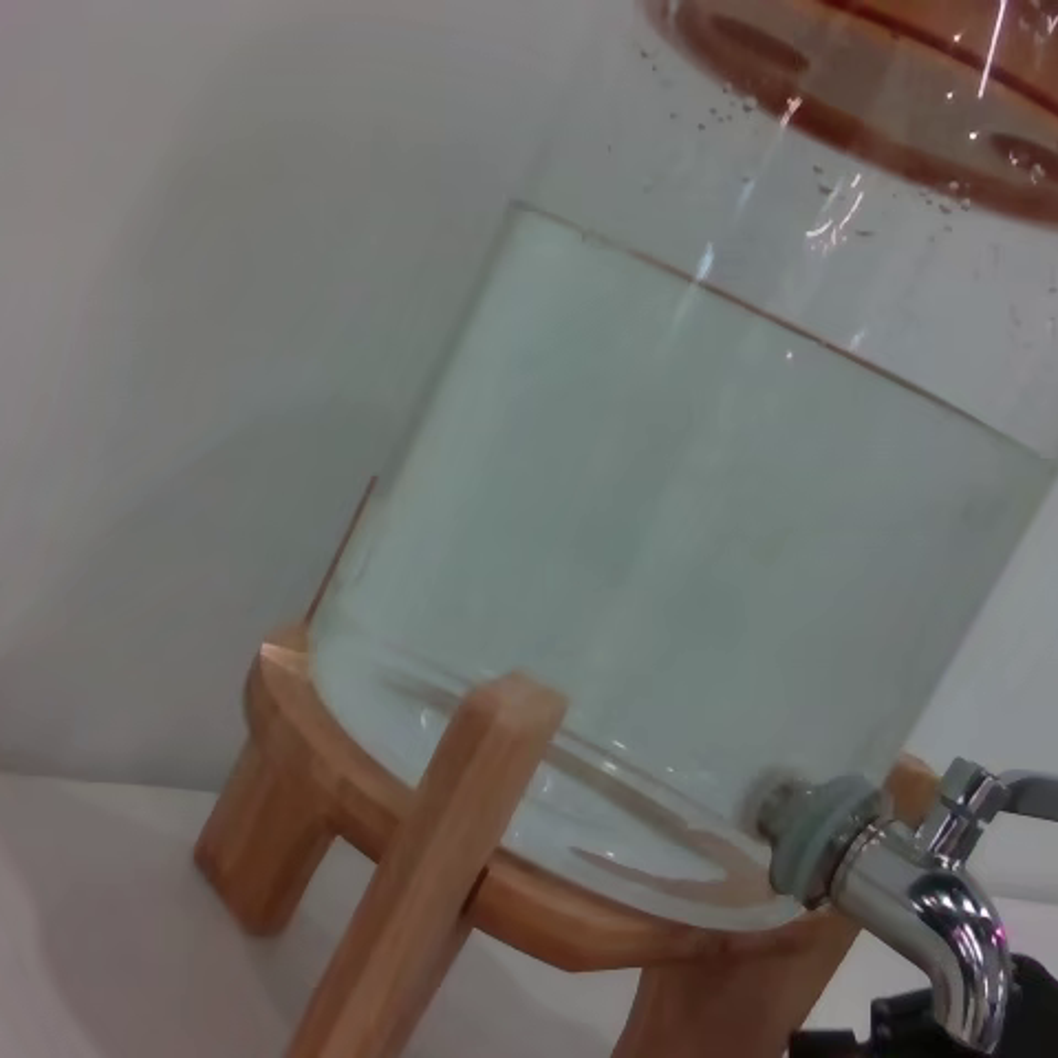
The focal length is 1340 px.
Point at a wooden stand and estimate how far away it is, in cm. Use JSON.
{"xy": [719, 992], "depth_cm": 35.5}
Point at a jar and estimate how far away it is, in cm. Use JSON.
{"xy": [827, 265], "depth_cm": 25.3}
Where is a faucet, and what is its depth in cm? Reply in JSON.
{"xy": [891, 876], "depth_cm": 27.5}
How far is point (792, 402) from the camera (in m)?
0.259
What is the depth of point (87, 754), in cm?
43.9
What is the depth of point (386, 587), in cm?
30.8
